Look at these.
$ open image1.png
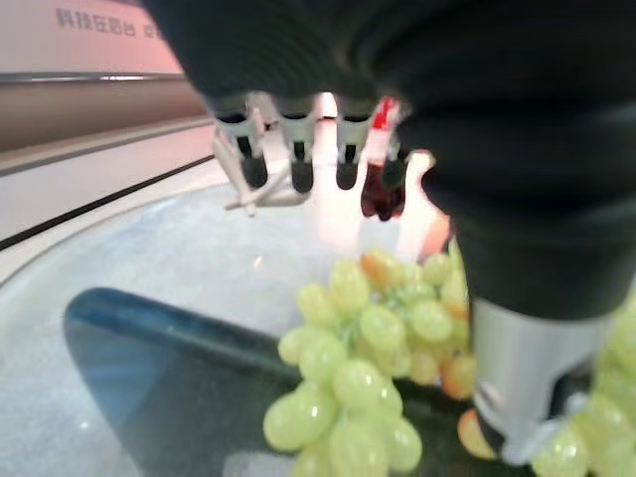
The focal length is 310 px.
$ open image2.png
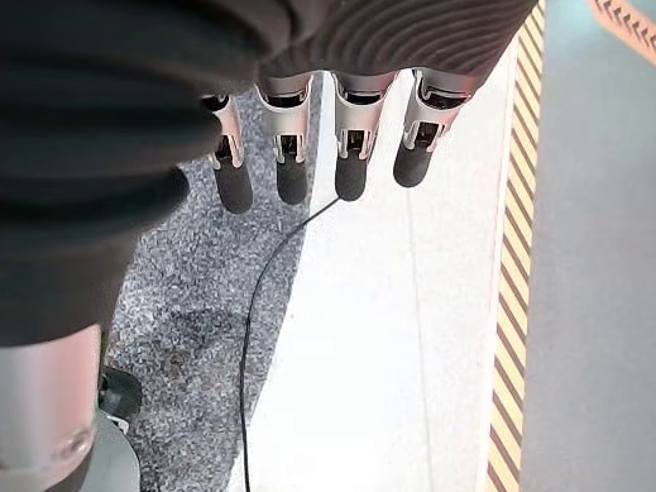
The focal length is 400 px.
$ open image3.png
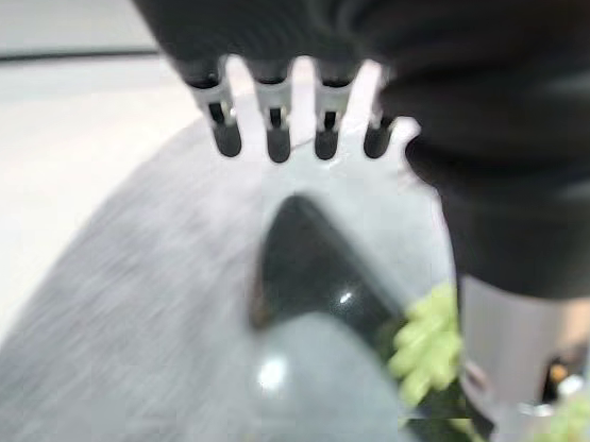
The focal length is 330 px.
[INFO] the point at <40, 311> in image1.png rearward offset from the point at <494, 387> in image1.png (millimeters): 187
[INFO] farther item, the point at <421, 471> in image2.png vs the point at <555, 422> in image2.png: point at <555, 422> in image2.png
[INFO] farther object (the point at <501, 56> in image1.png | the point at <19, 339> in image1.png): point at <19, 339> in image1.png
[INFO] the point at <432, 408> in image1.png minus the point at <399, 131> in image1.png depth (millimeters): 111
